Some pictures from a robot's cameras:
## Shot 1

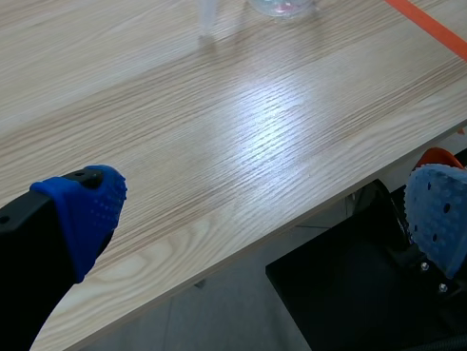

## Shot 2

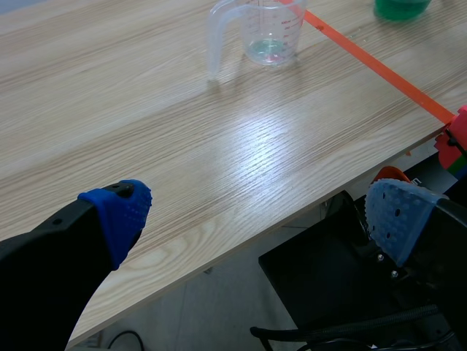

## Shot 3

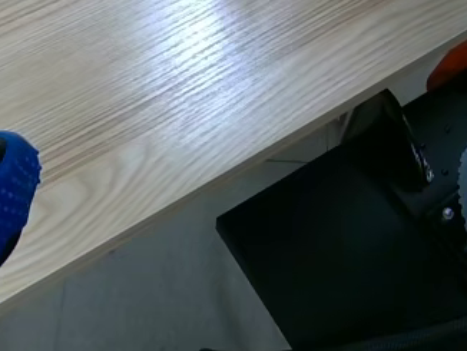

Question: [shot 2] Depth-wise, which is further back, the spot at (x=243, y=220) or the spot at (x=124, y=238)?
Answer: spot at (x=243, y=220)

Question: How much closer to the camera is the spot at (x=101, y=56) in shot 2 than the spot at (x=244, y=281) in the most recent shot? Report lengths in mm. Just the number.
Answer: 608

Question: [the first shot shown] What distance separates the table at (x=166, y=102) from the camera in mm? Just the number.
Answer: 337

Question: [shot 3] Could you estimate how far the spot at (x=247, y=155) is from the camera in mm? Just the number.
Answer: 264

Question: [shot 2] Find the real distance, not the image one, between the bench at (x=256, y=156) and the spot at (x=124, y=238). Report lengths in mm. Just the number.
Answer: 226

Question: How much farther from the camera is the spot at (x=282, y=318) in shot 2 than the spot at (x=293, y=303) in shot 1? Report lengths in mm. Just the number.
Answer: 425

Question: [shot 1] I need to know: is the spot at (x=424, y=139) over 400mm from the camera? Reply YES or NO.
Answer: NO

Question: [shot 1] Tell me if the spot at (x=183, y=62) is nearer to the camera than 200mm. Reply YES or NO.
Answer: NO

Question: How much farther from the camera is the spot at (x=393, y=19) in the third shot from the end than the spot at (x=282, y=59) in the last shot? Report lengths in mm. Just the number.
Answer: 88

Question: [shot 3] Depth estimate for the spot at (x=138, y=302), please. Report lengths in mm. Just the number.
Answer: 1012

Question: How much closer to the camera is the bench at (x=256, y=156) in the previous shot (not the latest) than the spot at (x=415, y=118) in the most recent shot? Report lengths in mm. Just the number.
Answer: 216

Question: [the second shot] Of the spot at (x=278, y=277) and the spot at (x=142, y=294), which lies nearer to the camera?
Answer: spot at (x=142, y=294)

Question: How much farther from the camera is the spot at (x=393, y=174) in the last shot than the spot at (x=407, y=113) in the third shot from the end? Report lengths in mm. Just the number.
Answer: 196

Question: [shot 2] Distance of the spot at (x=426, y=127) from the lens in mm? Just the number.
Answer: 318

